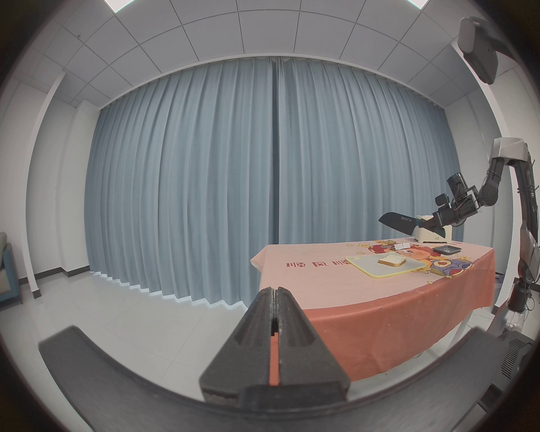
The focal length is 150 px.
| lens-to-spot at (239,314) distance (feet) | 4 |
| camera range to the spot at (173,293) (feet) | 4 |
| d(the spot at (323,266), the spot at (195,297)) (feet) | 5 |
| the spot at (323,266) compared to the spot at (226,233), nearer | spot at (323,266) |
| range to the spot at (195,297) (feet) | 4 |
